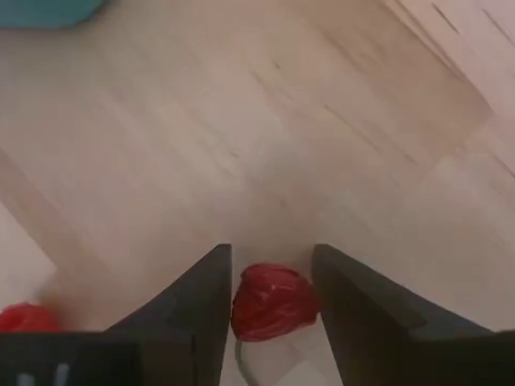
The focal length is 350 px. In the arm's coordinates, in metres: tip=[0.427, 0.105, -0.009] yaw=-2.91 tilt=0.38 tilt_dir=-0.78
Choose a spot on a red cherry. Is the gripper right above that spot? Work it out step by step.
Red cherry: at (273, 300)
Spot straight below the gripper: (279, 253)
Offset right in the image ~ 0.000 m
Offset up in the image ~ -0.010 m
Image right, in the arm's axes = (cos(yaw), sin(yaw)) = (cos(-2.91), sin(-2.91)) = (-0.973, -0.230)
Image up, in the arm's axes = (-sin(yaw), cos(yaw)) = (0.230, -0.973)
Move = offset right * image right + offset up * image up = 0.000 * (-0.973, -0.230) + (-0.010) * (0.230, -0.973) = (-0.002, 0.010) m
Target = tip + move = (0.427, 0.105) + (-0.002, 0.010) = (0.425, 0.115) m
Length of the move = sqrt((-0.002)**2 + 0.010**2) = 0.010 m
Lined up (within 0.02 m)? 0.010 < 0.02, so yes
